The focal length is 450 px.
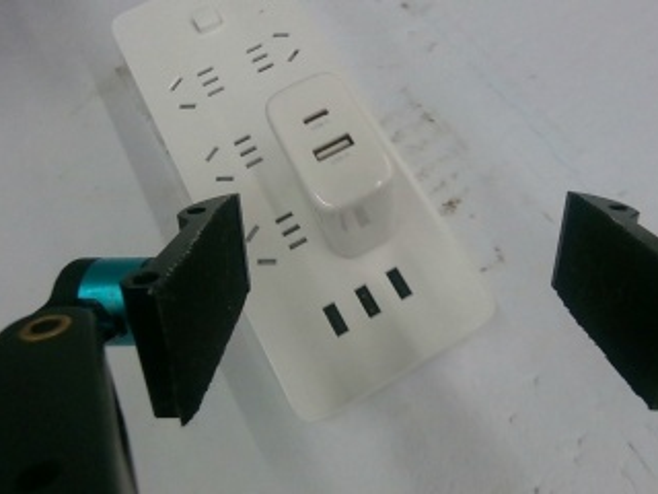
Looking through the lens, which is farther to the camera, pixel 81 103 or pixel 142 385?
pixel 81 103

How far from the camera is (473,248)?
0.20 metres

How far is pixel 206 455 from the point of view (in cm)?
18.4

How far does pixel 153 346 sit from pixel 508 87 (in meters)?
0.21

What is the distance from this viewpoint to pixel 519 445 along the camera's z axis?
174 mm

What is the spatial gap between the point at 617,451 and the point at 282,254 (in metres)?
0.16

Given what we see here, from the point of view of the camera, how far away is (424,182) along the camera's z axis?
0.21 m

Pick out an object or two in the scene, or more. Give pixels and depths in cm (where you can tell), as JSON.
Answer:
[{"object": "white power strip", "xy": [239, 155], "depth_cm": 19.3}, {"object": "white charger", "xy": [334, 163]}]

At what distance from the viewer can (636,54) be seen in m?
0.22

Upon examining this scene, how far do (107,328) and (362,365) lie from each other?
0.10 metres

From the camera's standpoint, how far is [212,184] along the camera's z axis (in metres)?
0.19

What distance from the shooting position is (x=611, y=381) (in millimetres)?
177

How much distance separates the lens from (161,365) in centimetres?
7.8

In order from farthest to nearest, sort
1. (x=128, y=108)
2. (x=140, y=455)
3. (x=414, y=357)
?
(x=128, y=108), (x=140, y=455), (x=414, y=357)

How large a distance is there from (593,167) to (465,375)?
0.386ft

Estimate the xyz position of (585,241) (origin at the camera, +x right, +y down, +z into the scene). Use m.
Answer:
(0.058, -0.001, 0.097)

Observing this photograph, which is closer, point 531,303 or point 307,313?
point 307,313

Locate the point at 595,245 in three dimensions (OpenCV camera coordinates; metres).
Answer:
(0.059, 0.000, 0.093)
